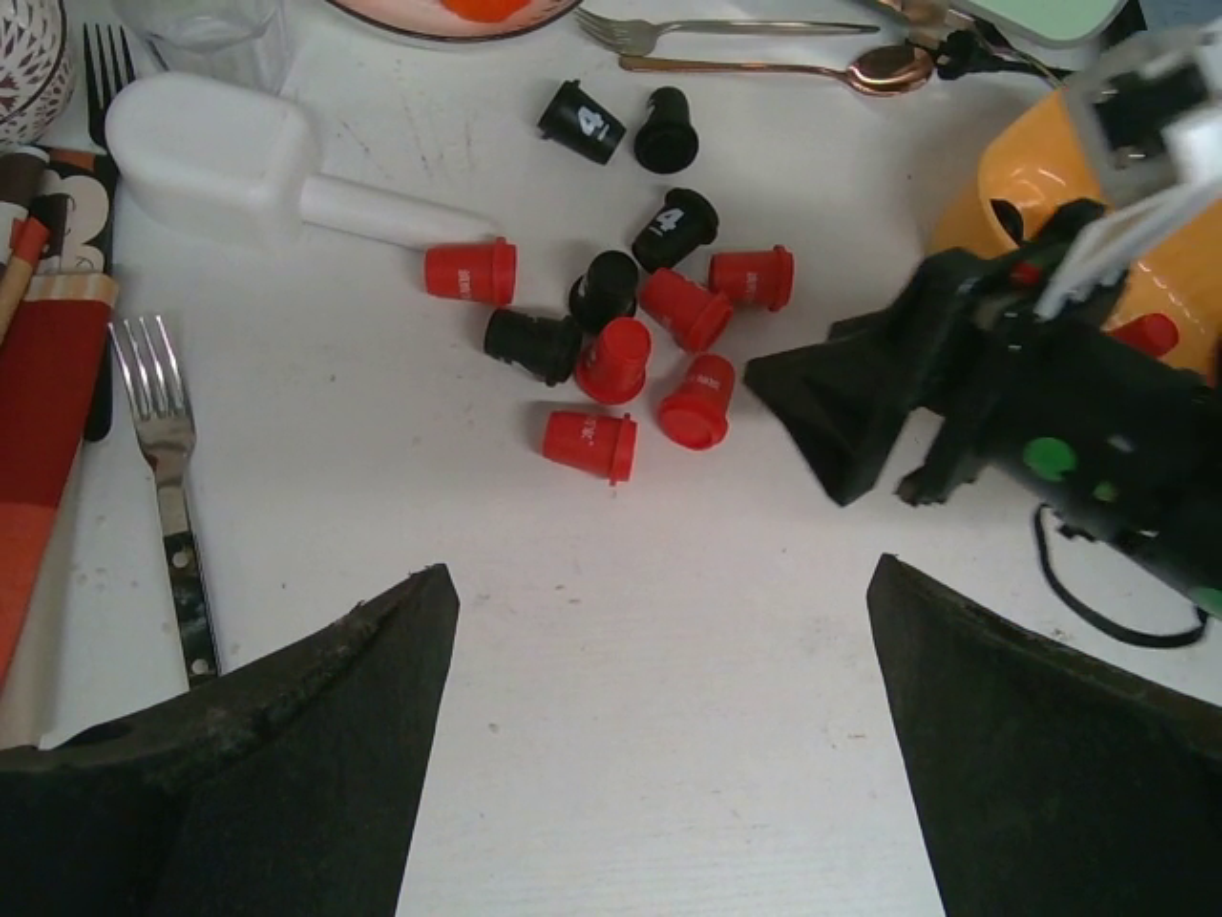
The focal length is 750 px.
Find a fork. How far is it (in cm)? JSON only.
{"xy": [146, 354], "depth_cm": 34.8}
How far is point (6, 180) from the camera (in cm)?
32.7
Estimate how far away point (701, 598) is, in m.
0.378
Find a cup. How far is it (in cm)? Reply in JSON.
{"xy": [222, 39], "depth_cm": 34.9}
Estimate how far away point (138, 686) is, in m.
0.313
